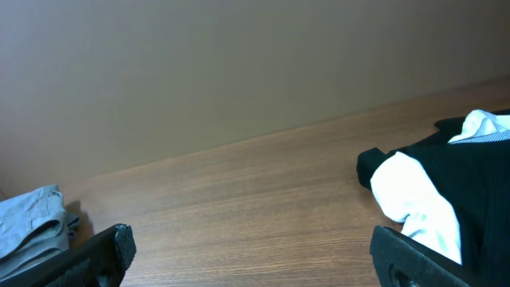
To bring the tool in line with the black garment @ x=471, y=175, nudge it right.
